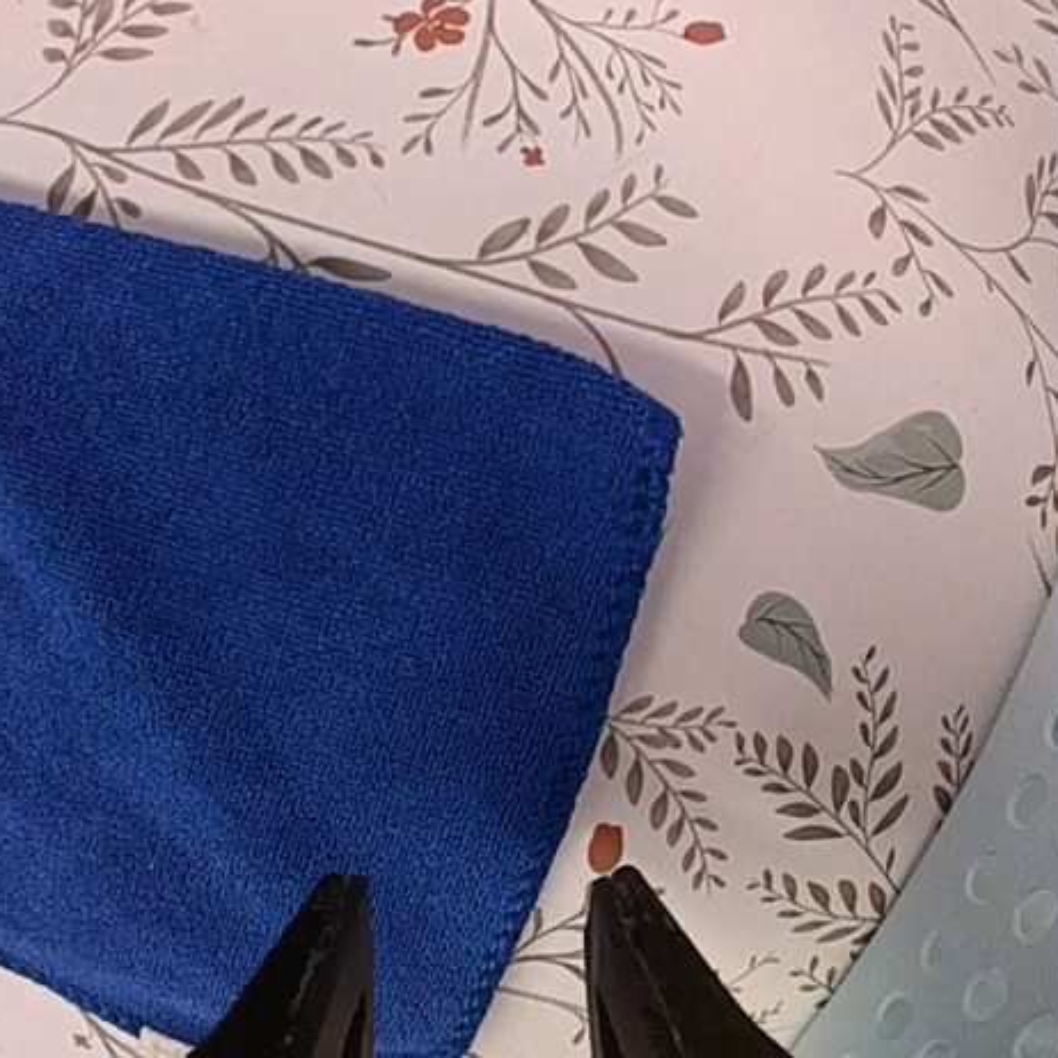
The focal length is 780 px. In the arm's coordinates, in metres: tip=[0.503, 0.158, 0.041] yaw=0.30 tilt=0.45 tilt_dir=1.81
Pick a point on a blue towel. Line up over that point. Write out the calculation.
Blue towel: at (182, 582)
Where the gripper would land: (472, 823)
Gap right in the picture ≈ -0.046 m
Gap up in the picture ≈ 0.041 m
Picture right, in the arm's axes = (cos(yaw), sin(yaw)) = (cos(0.30), sin(0.30)) = (0.955, 0.296)
Picture up, in the arm's axes = (-sin(yaw), cos(yaw)) = (-0.296, 0.955)
Move = gap right * picture right + gap up * picture up = -0.046 * (0.955, 0.296) + 0.041 * (-0.296, 0.955) = (-0.056, 0.026) m
New position = tip + move = (0.503, 0.158) + (-0.056, 0.026) = (0.447, 0.184) m
Length of the move = sqrt((-0.056)^2 + 0.026^2) = 0.062 m
Lined up to begin with (within 0.02 m)? 0.062 >= 0.02, so no
